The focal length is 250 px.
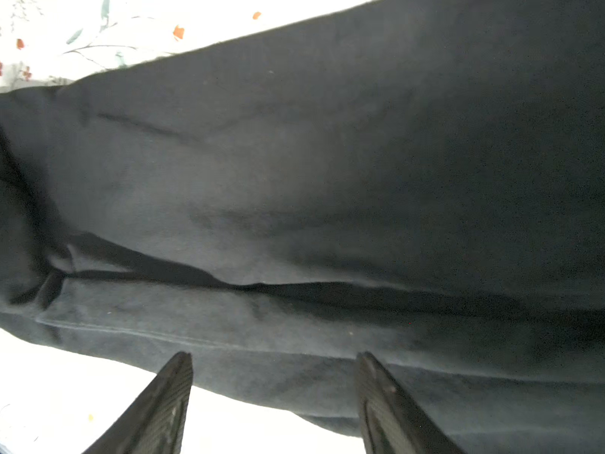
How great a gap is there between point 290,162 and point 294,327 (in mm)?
88

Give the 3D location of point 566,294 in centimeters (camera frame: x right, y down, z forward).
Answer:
(12.1, 2.9, 13.3)

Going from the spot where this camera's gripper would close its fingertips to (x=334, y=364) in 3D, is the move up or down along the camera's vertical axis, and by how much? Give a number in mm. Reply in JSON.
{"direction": "down", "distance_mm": 23}

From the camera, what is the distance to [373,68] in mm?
141

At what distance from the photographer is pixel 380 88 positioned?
0.14m

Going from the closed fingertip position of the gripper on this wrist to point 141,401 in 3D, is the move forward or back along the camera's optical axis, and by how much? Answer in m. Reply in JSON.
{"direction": "back", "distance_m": 0.029}

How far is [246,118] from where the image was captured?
15.7 centimetres

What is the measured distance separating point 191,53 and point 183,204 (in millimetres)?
96

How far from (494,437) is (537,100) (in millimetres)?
155

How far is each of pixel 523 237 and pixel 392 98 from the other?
0.09 metres

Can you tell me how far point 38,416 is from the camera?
0.767ft

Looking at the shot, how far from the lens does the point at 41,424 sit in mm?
233

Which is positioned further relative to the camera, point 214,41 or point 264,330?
point 214,41

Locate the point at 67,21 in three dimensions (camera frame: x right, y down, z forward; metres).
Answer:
(-0.193, -0.159, 0.185)

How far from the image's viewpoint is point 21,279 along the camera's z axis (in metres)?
0.15

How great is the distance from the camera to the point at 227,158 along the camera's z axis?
0.16m

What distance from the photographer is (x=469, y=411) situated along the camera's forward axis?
0.13 m

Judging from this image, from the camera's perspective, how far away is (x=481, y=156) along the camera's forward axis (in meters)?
0.14

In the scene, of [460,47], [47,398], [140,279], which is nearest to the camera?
[460,47]

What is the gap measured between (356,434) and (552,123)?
0.584ft

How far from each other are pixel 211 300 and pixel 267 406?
0.224 feet

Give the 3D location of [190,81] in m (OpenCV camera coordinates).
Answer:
(-0.076, -0.092, 0.164)

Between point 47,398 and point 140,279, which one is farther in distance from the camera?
point 47,398

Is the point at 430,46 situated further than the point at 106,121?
No

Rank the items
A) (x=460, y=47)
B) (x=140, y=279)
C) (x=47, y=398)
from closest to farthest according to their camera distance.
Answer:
(x=460, y=47) → (x=140, y=279) → (x=47, y=398)

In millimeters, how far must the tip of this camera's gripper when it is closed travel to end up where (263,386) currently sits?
71

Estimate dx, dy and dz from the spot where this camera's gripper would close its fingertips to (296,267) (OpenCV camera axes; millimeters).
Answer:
(7, -26, 56)
